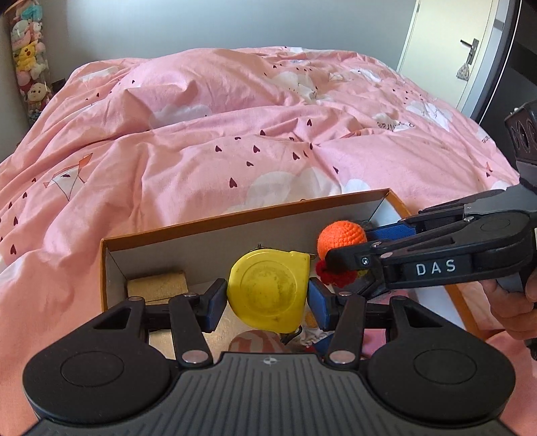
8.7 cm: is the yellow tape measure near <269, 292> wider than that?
nope
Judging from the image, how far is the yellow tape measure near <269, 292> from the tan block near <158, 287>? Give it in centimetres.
I'd say 12.0 cm.
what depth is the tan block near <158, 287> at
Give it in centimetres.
It's roughly 20.6 cm from the lens.
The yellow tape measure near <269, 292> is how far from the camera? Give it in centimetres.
It's 14.3 cm away.
